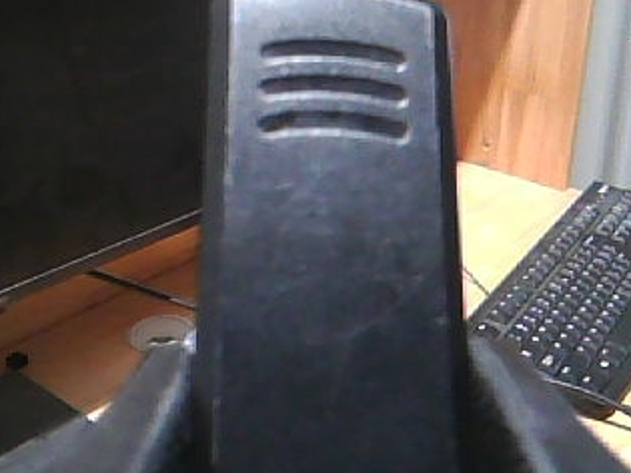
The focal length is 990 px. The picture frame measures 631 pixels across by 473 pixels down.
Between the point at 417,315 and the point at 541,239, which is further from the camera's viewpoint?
the point at 541,239

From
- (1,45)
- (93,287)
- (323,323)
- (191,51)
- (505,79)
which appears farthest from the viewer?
(505,79)

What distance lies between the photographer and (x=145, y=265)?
3.175 feet

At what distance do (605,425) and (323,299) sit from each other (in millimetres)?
684

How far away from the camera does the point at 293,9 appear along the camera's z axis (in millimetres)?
115

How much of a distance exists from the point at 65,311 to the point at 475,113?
561 millimetres

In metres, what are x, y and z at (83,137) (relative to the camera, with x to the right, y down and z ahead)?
(-0.154, -0.066, 0.653)

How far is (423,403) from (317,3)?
0.048 meters

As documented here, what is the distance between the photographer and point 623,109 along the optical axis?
1.498m

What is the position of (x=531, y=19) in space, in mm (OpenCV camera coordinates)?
(247, -248, 1109)

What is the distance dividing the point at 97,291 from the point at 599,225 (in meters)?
0.504

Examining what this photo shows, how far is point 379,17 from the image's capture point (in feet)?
0.380

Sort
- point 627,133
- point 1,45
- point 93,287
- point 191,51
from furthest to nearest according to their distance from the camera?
1. point 627,133
2. point 93,287
3. point 191,51
4. point 1,45

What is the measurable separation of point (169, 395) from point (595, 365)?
2.379 feet

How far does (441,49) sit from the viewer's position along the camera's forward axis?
118 millimetres

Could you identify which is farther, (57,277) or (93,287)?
(93,287)

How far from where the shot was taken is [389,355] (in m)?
0.106

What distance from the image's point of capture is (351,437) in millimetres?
103

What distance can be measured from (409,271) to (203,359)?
0.024m

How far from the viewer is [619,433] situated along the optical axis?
0.739 m

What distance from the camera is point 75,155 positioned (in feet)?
2.140

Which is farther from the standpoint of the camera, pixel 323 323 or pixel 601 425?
pixel 601 425

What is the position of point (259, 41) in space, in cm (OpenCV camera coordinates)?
(-0.6, -2.3, 11.3)
